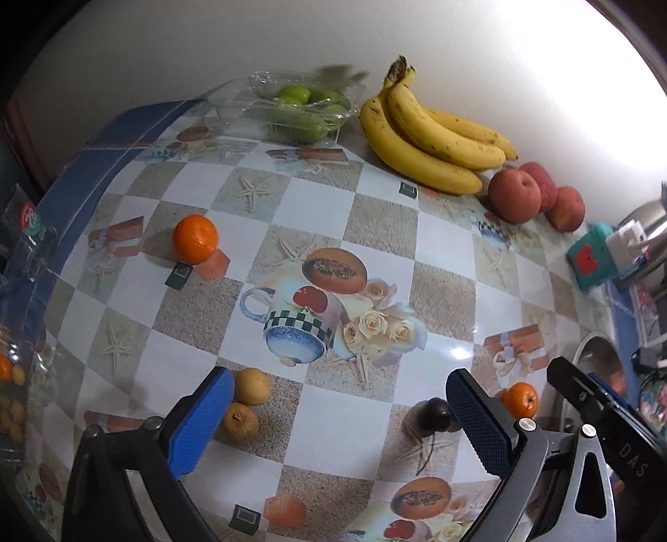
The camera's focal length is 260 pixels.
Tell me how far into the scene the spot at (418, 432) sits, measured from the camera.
16.6 centimeters

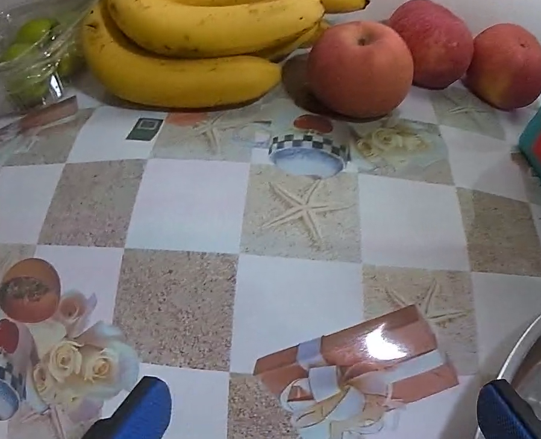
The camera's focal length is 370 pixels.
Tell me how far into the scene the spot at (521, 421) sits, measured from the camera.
6.9 centimeters

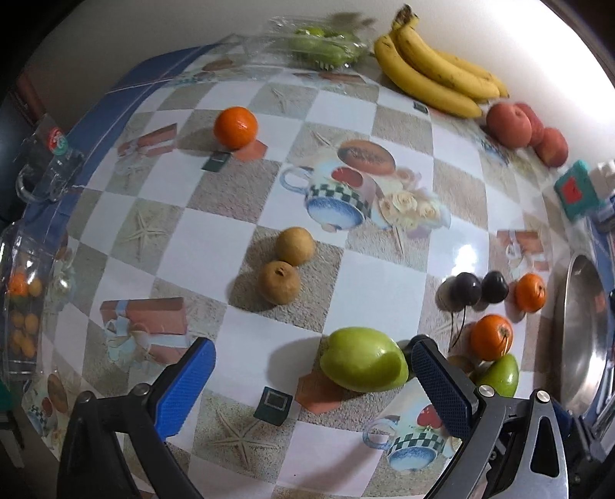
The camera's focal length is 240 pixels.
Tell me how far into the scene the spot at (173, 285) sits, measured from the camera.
15.4 centimeters

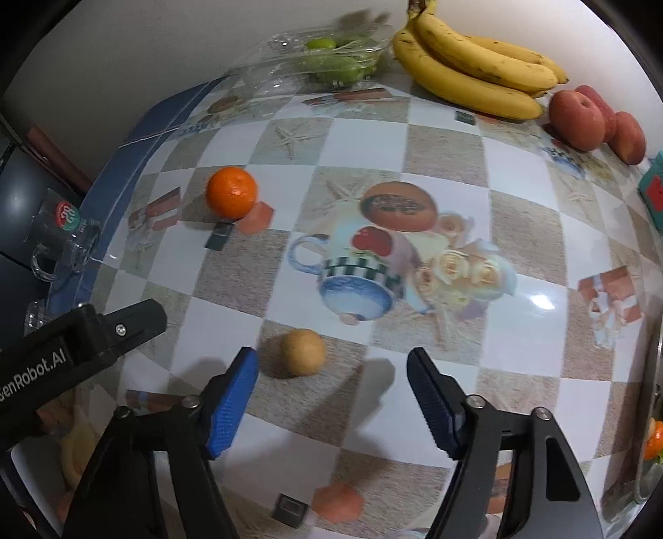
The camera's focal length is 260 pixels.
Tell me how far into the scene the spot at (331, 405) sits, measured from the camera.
13.1 centimeters

